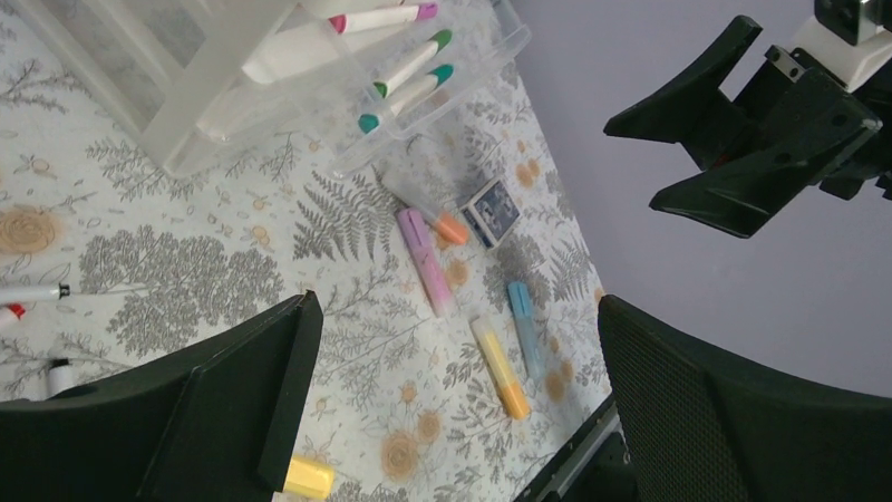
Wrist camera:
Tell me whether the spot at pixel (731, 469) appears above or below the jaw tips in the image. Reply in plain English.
The spot at pixel (731, 469) appears below the jaw tips in the image.
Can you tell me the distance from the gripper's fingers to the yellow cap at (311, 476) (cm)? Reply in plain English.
About 26.0 cm straight-line.
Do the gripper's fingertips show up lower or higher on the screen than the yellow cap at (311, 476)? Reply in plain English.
In the image, the gripper's fingertips appear higher than the yellow cap at (311, 476).
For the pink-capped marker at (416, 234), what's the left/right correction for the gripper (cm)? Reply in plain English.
My estimate is 4.6 cm to the left.
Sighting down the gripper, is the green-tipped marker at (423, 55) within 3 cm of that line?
no
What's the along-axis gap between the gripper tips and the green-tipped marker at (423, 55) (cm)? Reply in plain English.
25.9 cm in the pointing direction.
